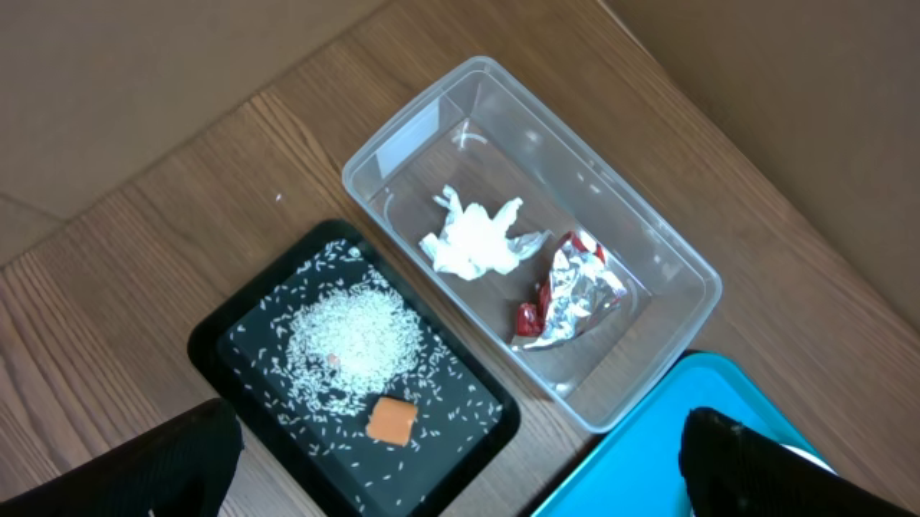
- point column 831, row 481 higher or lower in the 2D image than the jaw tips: lower
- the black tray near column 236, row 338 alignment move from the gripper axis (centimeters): left by 21.8 / down by 19.5
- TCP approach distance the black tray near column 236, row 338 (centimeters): 30.0
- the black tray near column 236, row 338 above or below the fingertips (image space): above
